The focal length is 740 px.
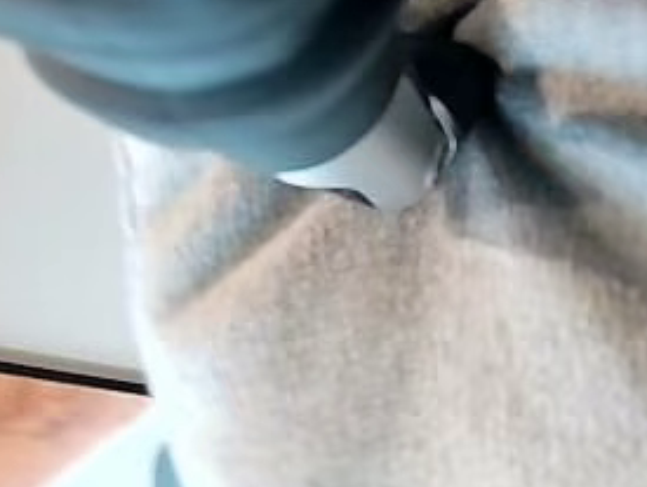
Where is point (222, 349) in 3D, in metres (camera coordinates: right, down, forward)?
(-0.014, 0.015, 0.108)

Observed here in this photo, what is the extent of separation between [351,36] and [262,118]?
1.3cm

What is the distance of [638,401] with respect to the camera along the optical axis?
94mm

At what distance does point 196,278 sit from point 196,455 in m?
0.025

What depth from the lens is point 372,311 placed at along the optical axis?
0.356 ft

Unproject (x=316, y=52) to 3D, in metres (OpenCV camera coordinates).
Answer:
(-0.001, -0.019, 0.072)

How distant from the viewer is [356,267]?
110mm

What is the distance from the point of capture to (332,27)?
0.231 feet

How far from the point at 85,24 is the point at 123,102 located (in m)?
0.011

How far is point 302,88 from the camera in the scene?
0.076 m

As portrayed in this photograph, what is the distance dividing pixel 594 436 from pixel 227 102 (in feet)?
0.205

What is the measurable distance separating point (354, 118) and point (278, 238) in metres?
0.029

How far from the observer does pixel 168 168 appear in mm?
113

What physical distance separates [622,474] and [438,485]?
0.024 m

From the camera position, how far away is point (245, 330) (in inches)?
4.27

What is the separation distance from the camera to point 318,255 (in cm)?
11.0

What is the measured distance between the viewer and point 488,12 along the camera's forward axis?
11.4cm

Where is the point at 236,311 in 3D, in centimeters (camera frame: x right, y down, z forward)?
(-1.2, 1.0, 10.9)
